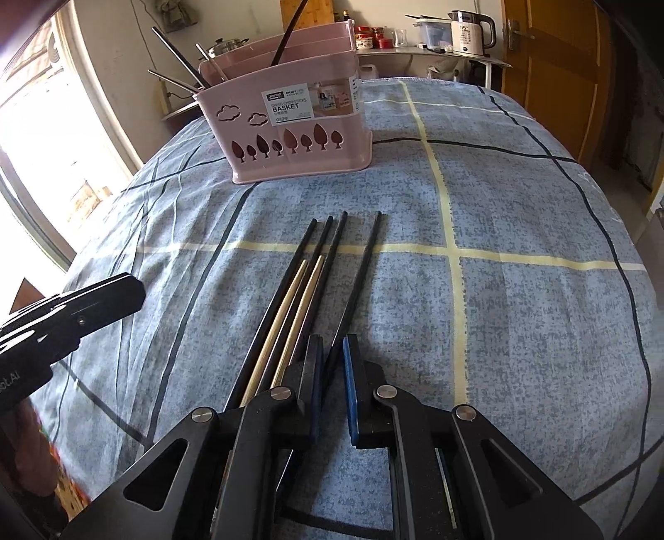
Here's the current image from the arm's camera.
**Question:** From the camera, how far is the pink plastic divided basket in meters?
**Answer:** 0.189 metres

